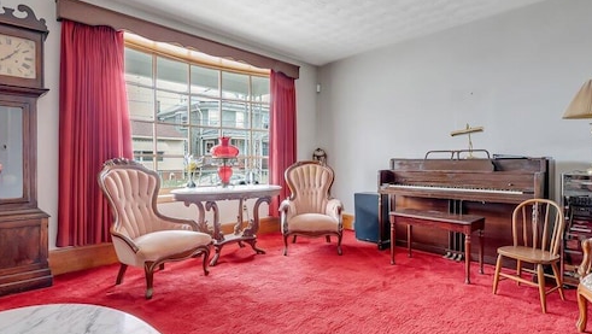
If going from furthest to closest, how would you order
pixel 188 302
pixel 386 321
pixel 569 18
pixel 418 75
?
pixel 418 75
pixel 569 18
pixel 188 302
pixel 386 321

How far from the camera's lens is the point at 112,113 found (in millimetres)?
3410

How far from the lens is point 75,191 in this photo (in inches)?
127

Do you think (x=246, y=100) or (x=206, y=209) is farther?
(x=246, y=100)

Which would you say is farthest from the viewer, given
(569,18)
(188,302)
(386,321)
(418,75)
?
(418,75)

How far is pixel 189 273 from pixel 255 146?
2.26 metres

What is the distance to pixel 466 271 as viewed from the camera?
281 centimetres

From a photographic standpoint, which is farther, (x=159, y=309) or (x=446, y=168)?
(x=446, y=168)

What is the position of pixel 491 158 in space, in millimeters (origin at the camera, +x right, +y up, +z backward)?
(2023, 87, -3280)

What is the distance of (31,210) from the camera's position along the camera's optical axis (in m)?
2.89

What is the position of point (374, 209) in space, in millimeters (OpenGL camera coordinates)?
(997, -532, -4108)

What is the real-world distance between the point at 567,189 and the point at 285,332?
8.28 ft

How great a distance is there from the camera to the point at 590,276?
71.1 inches

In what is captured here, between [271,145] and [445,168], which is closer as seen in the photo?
[445,168]

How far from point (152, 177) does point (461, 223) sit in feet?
9.32

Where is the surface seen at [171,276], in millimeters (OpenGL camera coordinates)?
(-1099, -980, -3045)

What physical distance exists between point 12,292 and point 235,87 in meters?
3.20

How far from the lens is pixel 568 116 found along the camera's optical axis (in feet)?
8.20

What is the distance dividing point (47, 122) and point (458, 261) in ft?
13.7

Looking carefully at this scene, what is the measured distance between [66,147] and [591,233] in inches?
179

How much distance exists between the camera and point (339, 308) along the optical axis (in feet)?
7.64

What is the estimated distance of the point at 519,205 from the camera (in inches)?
104

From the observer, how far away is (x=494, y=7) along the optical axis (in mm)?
3327
